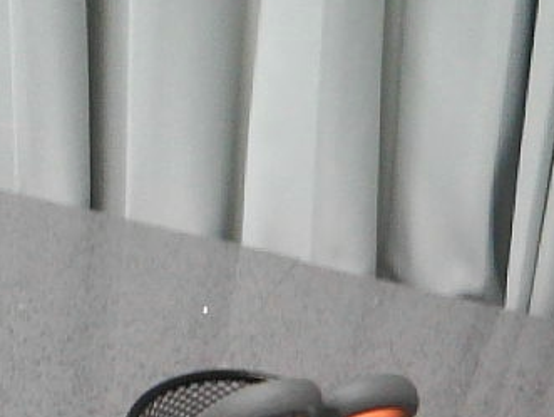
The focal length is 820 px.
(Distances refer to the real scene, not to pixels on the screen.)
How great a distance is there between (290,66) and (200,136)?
113mm

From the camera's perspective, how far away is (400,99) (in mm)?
728

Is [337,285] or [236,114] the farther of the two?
[236,114]

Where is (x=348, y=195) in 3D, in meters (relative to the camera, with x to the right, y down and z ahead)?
(0.064, -0.012, 0.724)

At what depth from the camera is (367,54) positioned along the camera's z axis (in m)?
0.690

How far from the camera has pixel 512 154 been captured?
28.08 inches

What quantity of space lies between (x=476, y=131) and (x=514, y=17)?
0.321 feet

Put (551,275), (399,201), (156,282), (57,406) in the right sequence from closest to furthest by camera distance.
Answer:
(57,406) < (156,282) < (551,275) < (399,201)

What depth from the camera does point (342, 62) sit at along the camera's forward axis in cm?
68.5

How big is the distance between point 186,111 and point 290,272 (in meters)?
0.175

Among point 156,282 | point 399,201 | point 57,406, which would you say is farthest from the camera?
point 399,201

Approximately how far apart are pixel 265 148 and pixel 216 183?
0.213 feet

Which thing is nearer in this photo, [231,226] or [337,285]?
[337,285]

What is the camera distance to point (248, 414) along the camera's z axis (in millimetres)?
257

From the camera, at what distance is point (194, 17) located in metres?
0.721

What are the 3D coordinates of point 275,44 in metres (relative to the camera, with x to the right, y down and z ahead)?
(-0.001, -0.139, 0.705)

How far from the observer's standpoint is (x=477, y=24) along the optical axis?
0.683 meters

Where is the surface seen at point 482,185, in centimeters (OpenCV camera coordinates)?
(18.2, -2.1, 72.1)

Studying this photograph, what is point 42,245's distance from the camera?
705 mm

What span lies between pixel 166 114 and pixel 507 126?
0.302 metres

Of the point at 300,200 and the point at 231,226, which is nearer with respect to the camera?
the point at 300,200

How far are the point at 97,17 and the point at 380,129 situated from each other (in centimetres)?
27.5

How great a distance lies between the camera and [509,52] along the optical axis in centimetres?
67.9
